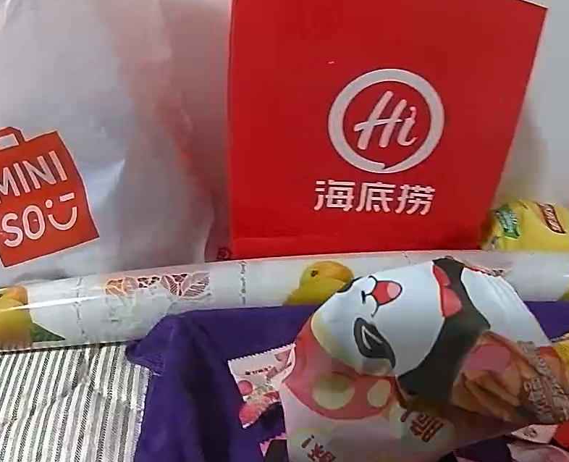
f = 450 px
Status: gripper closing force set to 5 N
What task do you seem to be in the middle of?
Probably sorting or picking up snacks
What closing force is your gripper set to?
5 N
What is the depth value of the purple cloth bin at (178,416)? Answer in a sentence.
I'd estimate 23.1 centimeters.
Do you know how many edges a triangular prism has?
A triangular prism has nine edges.
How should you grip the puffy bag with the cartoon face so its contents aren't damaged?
Grip it gently, ideally by a sealed edge, so the contents aren't crushed and the bag doesn't burst.
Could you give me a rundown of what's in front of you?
Some packaged snacks, including a puffy one with a cartoon animal face, are on or in purple fabric in the foreground. Behind them lies a long roll with a fruit pattern, with a white bag and a bright red bag standing at the back. A striped fabric surface is visible at the lower left.
Nearer to camera: the surface at (192,410), or the panda-print snack bag at (409,373)? Answer in a sentence.
The panda-print snack bag at (409,373) is closest.
